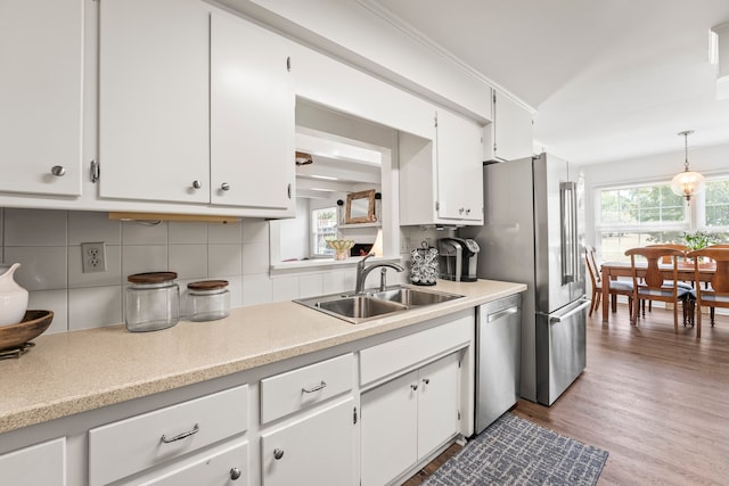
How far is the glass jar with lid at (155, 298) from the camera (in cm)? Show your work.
Endpoints: (152, 271), (152, 331)
Actual span ≈ 22.7 cm
Apparent span = 331 − 271 = 60 px
Focal length ≈ 320 px
Depth = focal length × actual span / apparent span = 320 × 22.7 / 60 = 121.1 cm
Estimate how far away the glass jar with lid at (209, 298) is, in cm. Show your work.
Endpoints: (183, 299), (230, 299)
Actual span ≈ 19.8 cm
Apparent span = 230 − 183 = 47 px
Depth = focal length × actual span / apparent span = 320 × 19.8 / 47 = 134.8 cm
